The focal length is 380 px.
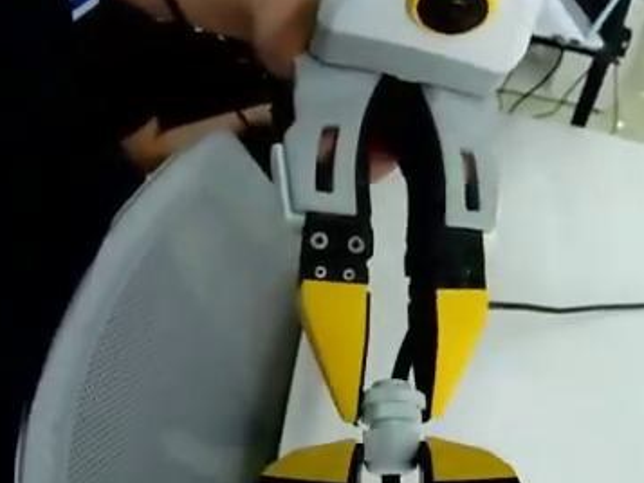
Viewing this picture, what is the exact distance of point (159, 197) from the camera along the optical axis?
267 millimetres

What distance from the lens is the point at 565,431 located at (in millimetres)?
255

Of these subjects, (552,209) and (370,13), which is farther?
(552,209)

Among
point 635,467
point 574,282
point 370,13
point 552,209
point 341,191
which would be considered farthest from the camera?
point 552,209

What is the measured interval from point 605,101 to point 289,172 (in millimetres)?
2393

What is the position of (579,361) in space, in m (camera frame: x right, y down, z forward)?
(0.242, 0.114, 0.290)

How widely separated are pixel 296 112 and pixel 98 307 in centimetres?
19.6

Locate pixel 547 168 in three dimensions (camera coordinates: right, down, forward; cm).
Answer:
(29.5, -10.1, 43.6)

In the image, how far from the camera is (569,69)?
1.533m

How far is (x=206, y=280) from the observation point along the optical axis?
30.5cm

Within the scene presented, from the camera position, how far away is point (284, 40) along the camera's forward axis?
0.553ft

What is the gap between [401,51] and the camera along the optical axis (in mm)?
119

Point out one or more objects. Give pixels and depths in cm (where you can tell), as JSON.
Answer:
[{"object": "gland", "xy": [394, 420], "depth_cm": 11.2}, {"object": "cable", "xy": [404, 357]}]

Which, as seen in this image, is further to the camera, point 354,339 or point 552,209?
point 552,209

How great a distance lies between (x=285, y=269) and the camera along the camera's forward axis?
0.373 m

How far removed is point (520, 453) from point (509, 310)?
139 millimetres

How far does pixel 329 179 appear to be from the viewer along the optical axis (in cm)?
12.9
